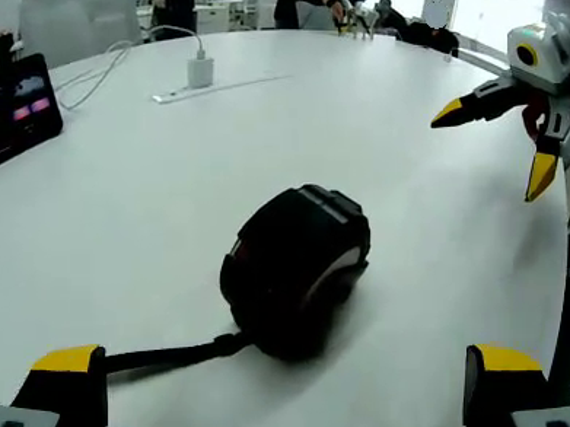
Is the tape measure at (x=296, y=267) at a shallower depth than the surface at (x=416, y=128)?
Yes.
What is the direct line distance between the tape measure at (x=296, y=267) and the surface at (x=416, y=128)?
43 centimeters.
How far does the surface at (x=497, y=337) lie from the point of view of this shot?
18 centimeters.
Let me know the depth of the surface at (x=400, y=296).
21 centimeters.
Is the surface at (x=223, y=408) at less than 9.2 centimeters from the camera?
No.
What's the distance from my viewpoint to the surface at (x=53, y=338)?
15 centimeters.
